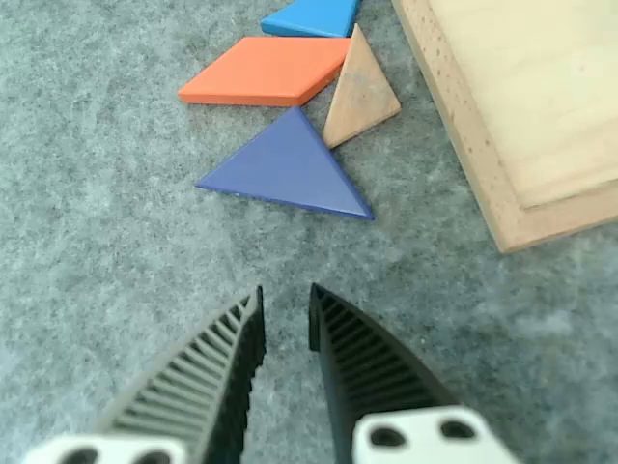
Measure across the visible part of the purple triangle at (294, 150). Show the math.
Physical span ≈ 3.3 cm
Endpoints: (284, 203), (302, 111)
Span in pixels = sqrt((302 - 284)^2 + (203 - 111)^2) = 94 px
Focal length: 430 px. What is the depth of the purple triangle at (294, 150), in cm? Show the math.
Distance = focal length * physical span / span in pixels = 430 * 3.3 / 94 = 15.1 cm
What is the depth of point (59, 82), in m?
0.194
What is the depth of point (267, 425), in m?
0.146
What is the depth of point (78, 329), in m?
0.164
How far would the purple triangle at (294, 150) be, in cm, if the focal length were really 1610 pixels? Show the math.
Distance = focal length * physical span / span in pixels = 1610 * 3.3 / 94 = 56.5 cm
